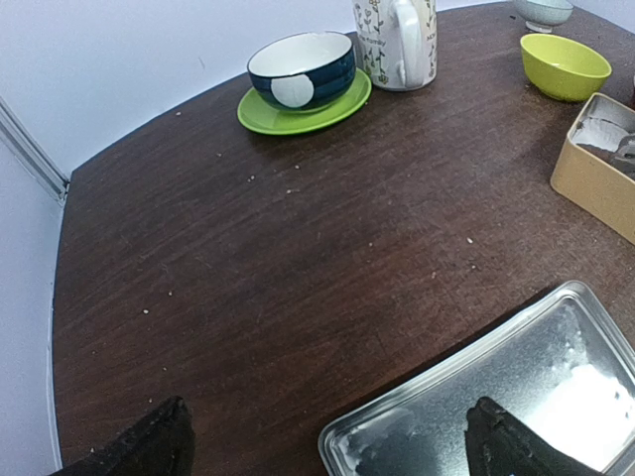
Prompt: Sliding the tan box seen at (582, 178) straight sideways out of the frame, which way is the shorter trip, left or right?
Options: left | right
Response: right

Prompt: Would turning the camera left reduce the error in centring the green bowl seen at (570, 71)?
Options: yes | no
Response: no

